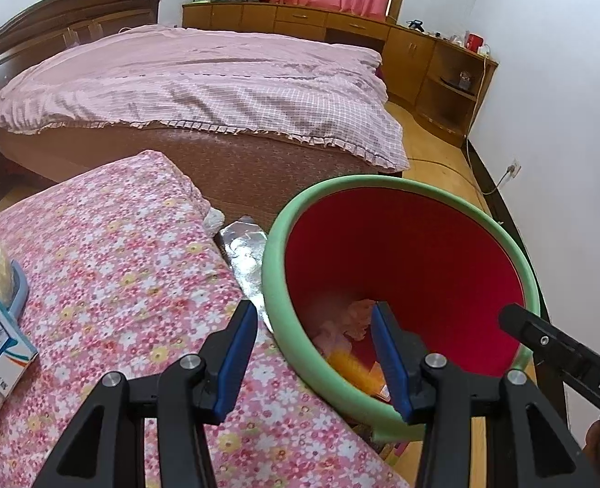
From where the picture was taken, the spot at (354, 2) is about 212.0 centimeters away.
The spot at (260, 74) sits 78.7 centimeters from the camera.
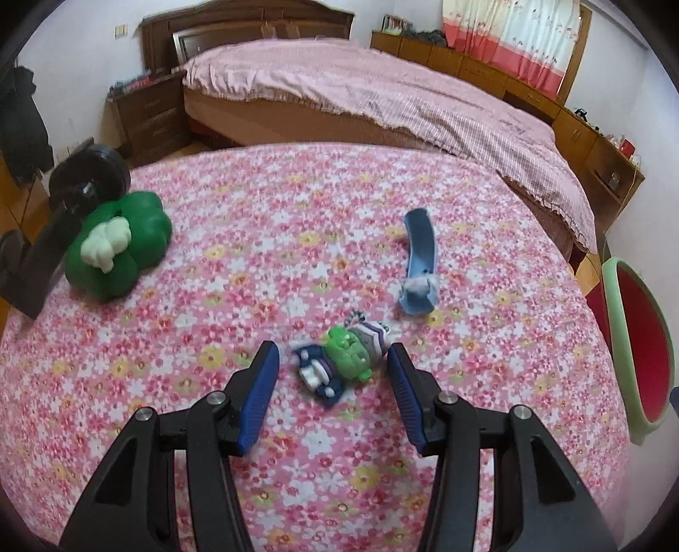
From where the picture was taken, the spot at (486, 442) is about 6.1 centimeters away.
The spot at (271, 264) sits 15.0 centimeters from the camera.
